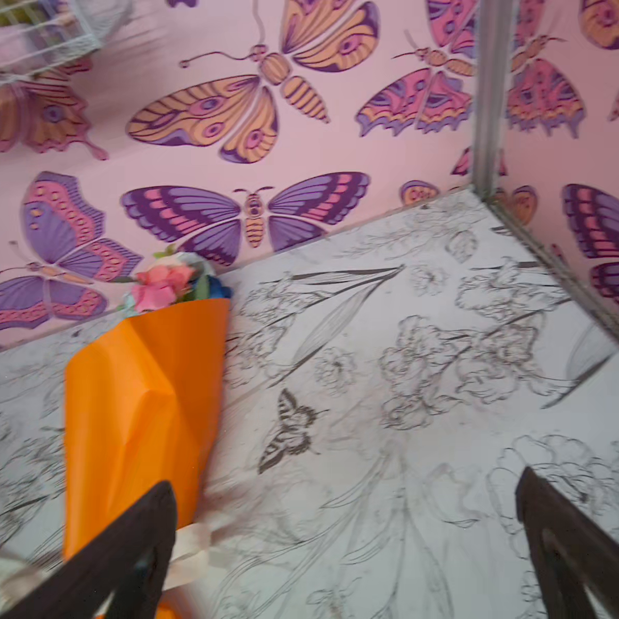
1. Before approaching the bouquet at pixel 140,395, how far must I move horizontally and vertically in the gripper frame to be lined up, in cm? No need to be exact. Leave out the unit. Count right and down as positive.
(-19, 13)
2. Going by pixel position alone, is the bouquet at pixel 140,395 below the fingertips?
no
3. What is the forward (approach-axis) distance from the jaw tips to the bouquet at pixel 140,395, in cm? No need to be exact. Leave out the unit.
19
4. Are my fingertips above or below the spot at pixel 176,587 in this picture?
above
